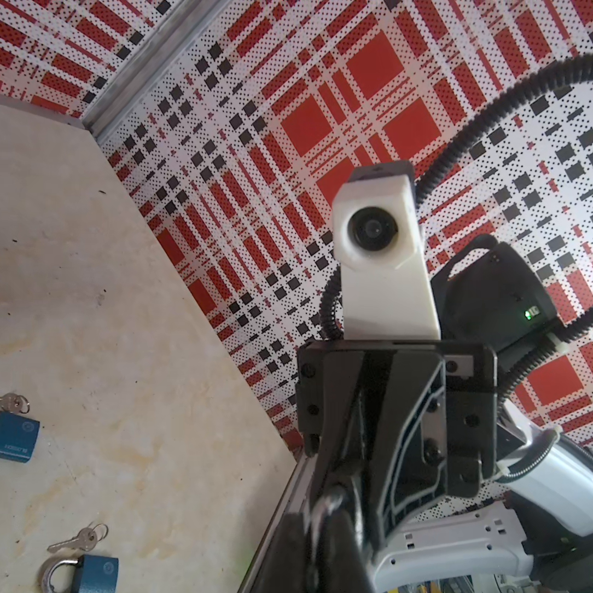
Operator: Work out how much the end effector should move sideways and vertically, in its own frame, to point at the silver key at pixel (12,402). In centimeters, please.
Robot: Left: 28.7 cm, down: 13.4 cm
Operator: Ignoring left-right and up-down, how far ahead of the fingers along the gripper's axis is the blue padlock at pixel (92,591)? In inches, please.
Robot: 5.2 in
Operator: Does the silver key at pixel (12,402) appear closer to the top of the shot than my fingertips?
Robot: Yes
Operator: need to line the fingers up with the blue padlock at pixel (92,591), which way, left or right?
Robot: Left
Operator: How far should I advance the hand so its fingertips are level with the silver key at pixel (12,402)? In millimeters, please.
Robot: 229 mm
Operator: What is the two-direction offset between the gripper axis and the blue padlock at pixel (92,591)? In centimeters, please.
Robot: Left: 19.3 cm, down: 25.5 cm
